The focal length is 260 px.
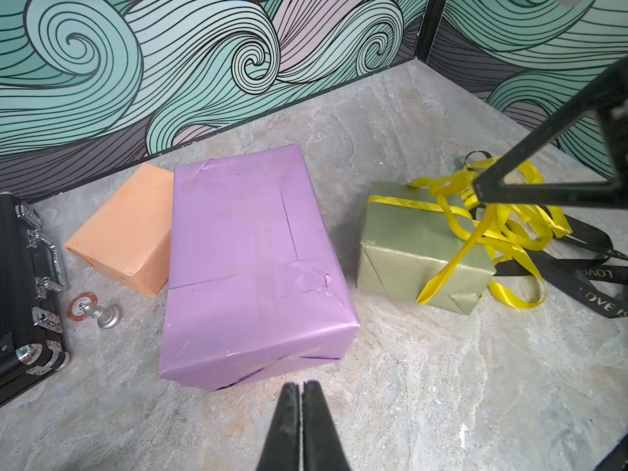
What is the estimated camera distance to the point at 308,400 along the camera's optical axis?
0.081m

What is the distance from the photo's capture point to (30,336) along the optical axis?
0.283m

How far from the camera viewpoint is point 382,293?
340mm

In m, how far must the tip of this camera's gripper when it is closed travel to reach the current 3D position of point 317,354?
0.191

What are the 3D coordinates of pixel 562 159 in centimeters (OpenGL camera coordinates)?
(47.7, 13.8, -54.1)

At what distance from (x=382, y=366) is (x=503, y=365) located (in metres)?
0.149

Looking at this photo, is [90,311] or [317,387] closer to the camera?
[317,387]

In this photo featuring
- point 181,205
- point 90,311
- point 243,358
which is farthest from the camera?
point 90,311

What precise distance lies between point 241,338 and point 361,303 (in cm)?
19.9

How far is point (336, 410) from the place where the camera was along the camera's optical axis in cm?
30.5

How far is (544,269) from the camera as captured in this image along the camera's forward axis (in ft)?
1.307

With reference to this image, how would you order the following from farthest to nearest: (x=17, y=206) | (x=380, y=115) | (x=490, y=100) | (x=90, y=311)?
(x=490, y=100) → (x=380, y=115) → (x=17, y=206) → (x=90, y=311)

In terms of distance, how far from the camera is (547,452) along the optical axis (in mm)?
293

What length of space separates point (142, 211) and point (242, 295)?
9.63 inches

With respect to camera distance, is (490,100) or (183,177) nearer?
(183,177)

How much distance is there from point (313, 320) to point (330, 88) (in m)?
0.643

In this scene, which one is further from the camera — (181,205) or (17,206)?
(17,206)

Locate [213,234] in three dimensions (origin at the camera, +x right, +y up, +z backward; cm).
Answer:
(-10.7, 0.1, -27.4)

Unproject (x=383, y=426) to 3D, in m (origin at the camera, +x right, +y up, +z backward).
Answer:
(0.078, -0.202, -0.299)

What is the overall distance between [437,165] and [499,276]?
0.730ft

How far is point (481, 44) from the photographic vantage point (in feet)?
2.183

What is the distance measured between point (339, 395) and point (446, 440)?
121 mm

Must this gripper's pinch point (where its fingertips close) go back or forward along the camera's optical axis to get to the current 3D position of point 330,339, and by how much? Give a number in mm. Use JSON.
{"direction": "forward", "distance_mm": 148}

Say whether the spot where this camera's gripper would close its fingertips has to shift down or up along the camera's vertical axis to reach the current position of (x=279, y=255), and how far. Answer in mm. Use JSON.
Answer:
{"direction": "up", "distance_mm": 33}

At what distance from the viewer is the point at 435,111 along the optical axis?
0.623m

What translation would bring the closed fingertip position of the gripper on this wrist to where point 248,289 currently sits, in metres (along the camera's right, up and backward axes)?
(-0.056, 0.004, -0.148)

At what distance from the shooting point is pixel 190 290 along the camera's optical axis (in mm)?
240
